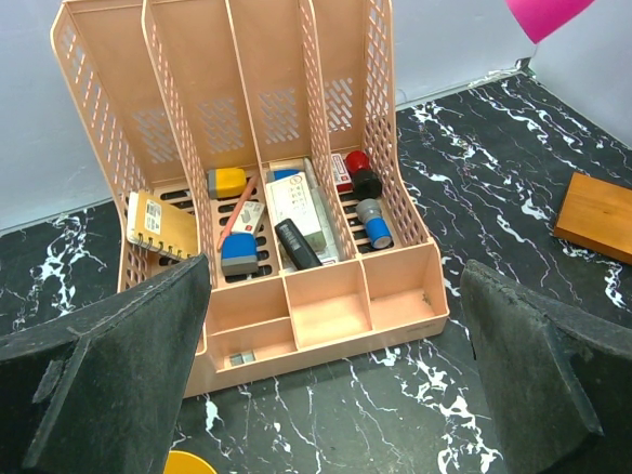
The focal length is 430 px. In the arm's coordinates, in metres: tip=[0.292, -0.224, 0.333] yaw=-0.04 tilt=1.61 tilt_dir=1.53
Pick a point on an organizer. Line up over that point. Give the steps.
Organizer: at (255, 74)
Going straight down, the gripper lands: below the picture
Error right in the picture: about -0.104 m
Error up in the picture: about 0.402 m
Picture right, in the arm's axes = (cos(yaw), sin(yaw)) = (cos(-0.04), sin(-0.04)) = (0.999, -0.040)
Picture up, in the arm's axes = (-sin(yaw), cos(yaw)) = (0.040, 0.999)
Move = error right * picture right + error up * picture up = -0.104 * (0.999, -0.040) + 0.402 * (0.040, 0.999) = (-0.088, 0.406) m
Target = tip + move = (0.292, -0.224) + (-0.088, 0.406) = (0.204, 0.182) m
Distance to move = sqrt((-0.088)^2 + 0.406^2) = 0.415 m
Already lined up (within 0.02 m)? 0.415 >= 0.02, so no
